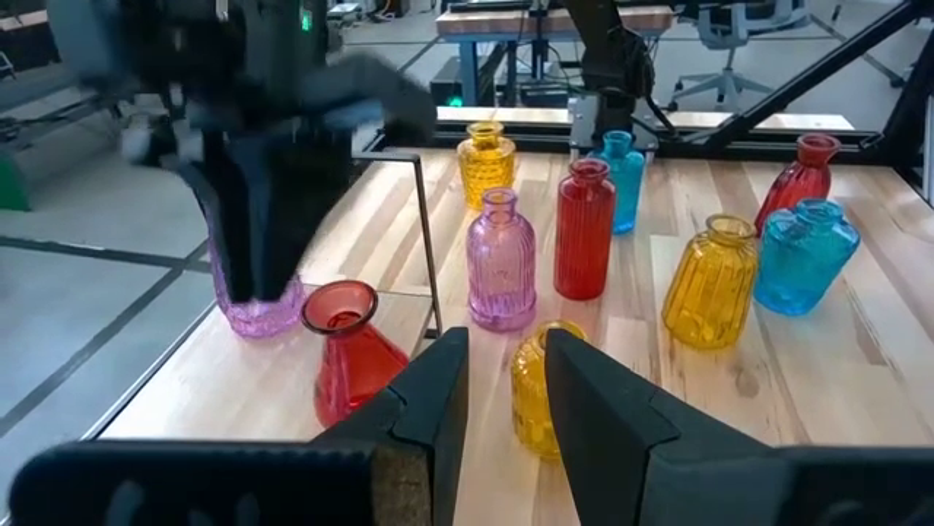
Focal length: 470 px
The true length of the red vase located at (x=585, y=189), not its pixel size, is 13.4 centimetres.
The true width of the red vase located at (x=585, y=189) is 4.8 centimetres.
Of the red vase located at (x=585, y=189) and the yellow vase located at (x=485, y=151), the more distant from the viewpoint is the yellow vase.
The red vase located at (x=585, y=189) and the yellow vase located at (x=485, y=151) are 19.6 centimetres apart.
